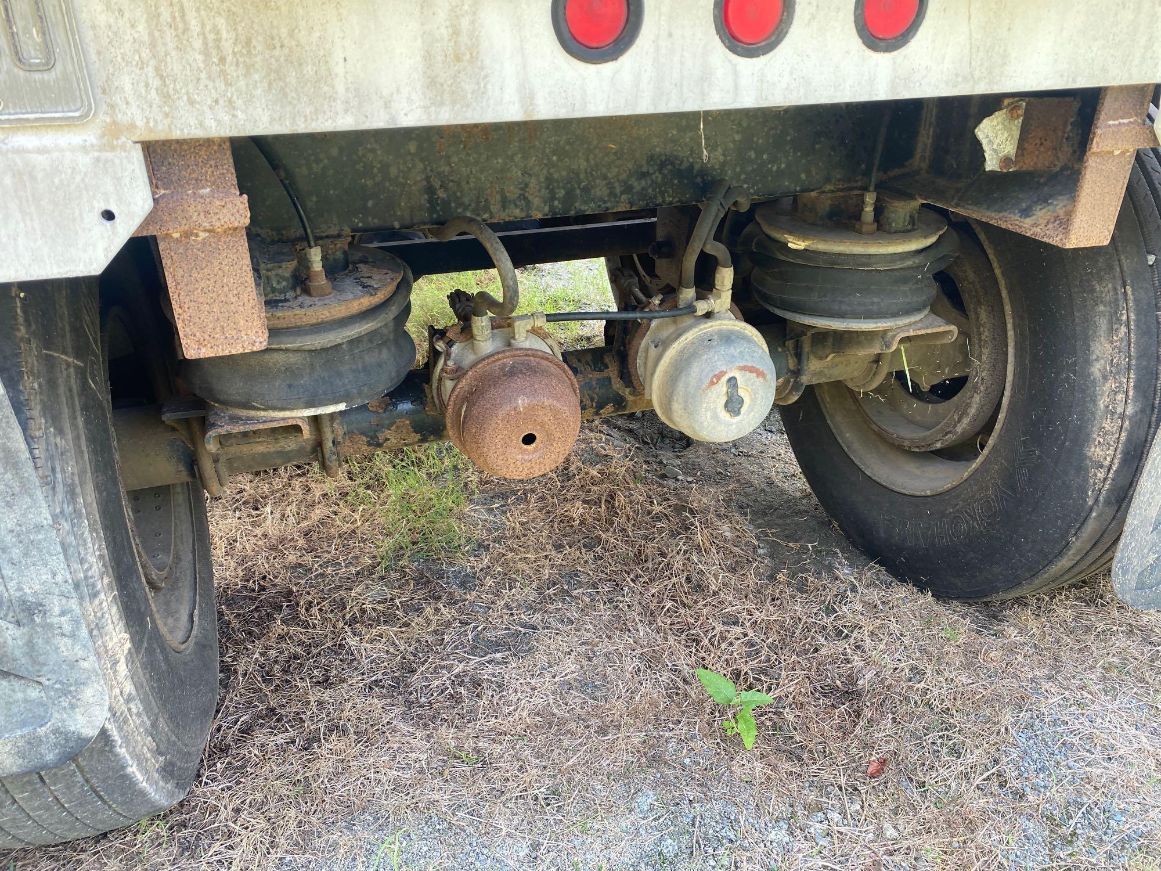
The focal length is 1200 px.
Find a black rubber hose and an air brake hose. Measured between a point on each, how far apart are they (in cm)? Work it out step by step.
Black rubber hose: at (620, 315), depth ≈ 173.7 cm
Air brake hose: at (498, 260), depth ≈ 161.5 cm
Difference in the image plane ≈ 17.9 cm
Depth difference = 173.7 − 161.5 = 12.2 cm
Straight-line distance = √(difference in the image plane² + depth difference²) = √(17.9² + 12.2²) = 21.7 cm
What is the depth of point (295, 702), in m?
1.84
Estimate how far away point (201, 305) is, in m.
1.21
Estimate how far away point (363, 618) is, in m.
2.04
